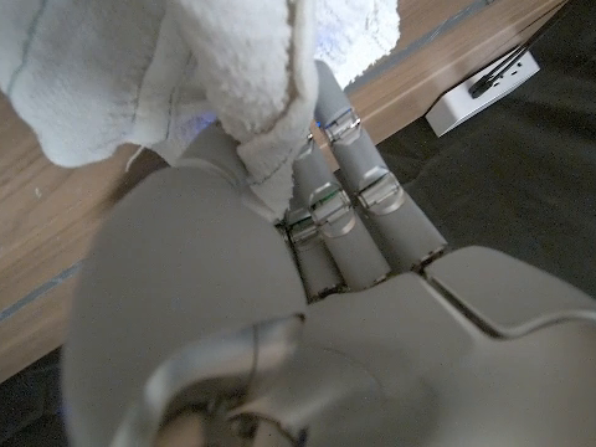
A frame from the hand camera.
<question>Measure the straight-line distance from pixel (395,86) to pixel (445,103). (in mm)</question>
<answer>about 200 mm</answer>
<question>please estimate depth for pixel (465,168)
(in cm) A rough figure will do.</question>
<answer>about 47 cm</answer>
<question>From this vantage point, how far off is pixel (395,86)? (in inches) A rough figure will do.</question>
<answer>about 12 in</answer>
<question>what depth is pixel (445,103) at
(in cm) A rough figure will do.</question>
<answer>about 45 cm</answer>
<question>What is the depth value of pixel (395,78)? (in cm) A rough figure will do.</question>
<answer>about 28 cm</answer>
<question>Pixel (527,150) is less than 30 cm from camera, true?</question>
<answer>no</answer>
